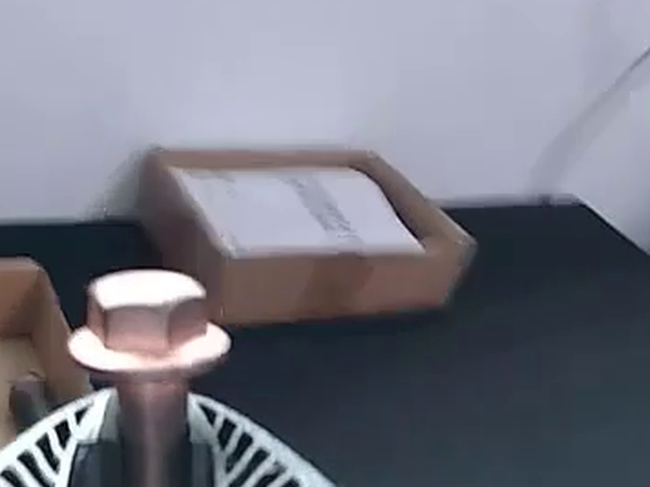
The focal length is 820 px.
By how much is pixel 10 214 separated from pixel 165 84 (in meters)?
0.125

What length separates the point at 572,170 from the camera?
836mm

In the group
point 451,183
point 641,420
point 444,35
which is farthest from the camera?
point 451,183

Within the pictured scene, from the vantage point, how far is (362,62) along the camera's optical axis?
590 millimetres

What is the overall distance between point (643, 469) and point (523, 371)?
0.284ft

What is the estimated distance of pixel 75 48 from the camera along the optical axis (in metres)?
0.457

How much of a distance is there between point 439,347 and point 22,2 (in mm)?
315

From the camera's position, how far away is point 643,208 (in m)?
0.968

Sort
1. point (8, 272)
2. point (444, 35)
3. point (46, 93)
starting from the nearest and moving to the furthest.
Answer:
point (8, 272), point (46, 93), point (444, 35)

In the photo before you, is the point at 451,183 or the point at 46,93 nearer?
the point at 46,93

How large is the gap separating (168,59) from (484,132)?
1.040 feet

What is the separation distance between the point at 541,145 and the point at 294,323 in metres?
0.373

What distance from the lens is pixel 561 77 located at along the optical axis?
2.399ft

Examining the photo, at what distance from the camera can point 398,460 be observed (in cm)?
43.2

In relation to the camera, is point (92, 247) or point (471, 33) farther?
point (471, 33)

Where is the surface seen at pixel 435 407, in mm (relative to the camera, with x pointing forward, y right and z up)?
(477, 63, -94)

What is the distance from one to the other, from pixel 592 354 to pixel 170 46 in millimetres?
344

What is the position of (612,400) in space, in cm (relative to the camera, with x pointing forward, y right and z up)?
(54.3, 18.0, -10.0)

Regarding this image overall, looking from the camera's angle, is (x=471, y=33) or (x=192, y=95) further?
(x=471, y=33)

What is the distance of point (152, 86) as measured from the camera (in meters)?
0.501

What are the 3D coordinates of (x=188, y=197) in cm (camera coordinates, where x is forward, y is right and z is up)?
(49.2, -8.1, 2.8)

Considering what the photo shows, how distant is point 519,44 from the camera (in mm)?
674

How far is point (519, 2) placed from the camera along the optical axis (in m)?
0.644
